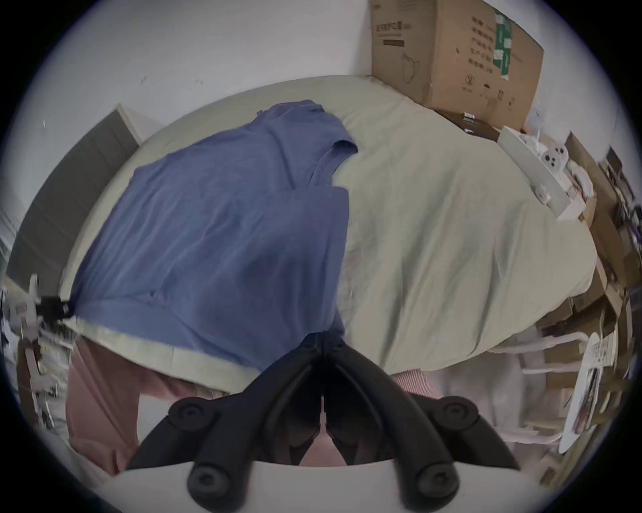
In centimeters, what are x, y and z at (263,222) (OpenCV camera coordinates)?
(-6.4, -3.8, 20.4)

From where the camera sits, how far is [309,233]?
0.627ft

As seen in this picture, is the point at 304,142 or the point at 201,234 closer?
the point at 201,234

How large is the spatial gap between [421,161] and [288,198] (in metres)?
0.217

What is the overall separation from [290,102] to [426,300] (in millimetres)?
521

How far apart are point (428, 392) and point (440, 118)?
1.953 ft

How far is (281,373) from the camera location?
0.067 m

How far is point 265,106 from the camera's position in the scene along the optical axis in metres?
0.445

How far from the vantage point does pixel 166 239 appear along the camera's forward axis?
0.691 ft

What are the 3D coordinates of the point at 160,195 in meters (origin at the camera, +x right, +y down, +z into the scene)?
(-0.303, -0.115, 0.262)

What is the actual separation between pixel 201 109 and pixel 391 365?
1.258 m

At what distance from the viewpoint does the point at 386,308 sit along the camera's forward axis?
0.155m

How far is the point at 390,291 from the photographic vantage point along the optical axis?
162 mm

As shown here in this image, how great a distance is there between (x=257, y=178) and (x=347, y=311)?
0.704 feet

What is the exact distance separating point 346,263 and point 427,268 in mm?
82

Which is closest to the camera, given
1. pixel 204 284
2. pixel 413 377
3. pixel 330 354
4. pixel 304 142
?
pixel 330 354

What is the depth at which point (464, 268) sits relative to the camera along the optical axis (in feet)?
0.538

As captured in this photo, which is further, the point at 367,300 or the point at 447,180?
the point at 447,180

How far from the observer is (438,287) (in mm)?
158

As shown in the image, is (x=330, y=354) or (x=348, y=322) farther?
(x=348, y=322)

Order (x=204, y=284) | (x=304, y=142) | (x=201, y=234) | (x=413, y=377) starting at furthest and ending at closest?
(x=304, y=142) → (x=201, y=234) → (x=204, y=284) → (x=413, y=377)

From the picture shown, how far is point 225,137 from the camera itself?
0.332m

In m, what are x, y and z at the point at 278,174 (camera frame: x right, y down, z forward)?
(-0.059, -0.116, 0.246)
